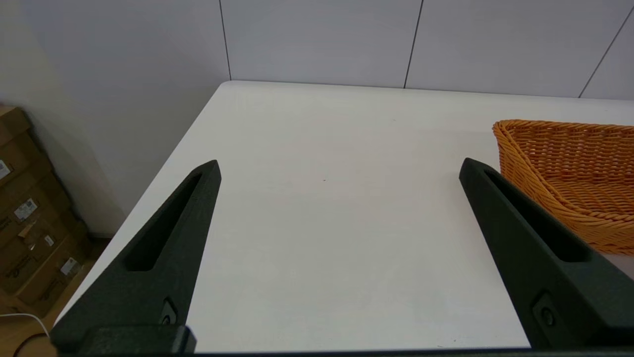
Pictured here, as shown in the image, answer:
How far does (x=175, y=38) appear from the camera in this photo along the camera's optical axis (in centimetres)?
67.0

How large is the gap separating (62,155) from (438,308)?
41.62 inches

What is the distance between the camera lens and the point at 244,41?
66.8cm

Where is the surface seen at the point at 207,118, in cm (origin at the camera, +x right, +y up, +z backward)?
(-20.5, 11.5, -57.3)

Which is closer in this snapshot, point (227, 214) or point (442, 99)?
point (227, 214)

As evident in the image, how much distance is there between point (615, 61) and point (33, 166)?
1.493m

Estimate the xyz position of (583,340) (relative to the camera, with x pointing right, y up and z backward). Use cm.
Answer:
(5.5, -3.3, -6.7)

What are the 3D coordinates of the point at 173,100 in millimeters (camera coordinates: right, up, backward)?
(-356, 197, -764)

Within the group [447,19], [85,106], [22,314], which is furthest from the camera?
[22,314]

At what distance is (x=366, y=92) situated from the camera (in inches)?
27.23

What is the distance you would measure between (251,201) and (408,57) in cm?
48.1

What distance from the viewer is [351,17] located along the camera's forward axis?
2.079 feet

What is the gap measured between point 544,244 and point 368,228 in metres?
0.314

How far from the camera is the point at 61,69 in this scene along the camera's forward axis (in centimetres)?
73.3

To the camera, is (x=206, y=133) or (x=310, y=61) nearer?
(x=206, y=133)

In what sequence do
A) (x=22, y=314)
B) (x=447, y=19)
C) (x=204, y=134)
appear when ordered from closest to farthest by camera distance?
(x=204, y=134)
(x=447, y=19)
(x=22, y=314)

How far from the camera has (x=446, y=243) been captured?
1.248 ft

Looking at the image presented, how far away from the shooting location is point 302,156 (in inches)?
19.62

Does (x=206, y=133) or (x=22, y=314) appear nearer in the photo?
(x=206, y=133)

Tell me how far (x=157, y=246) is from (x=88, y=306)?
23 millimetres

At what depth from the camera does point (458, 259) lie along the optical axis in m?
0.363

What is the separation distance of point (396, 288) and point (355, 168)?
20.3 centimetres

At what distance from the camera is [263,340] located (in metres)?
0.283
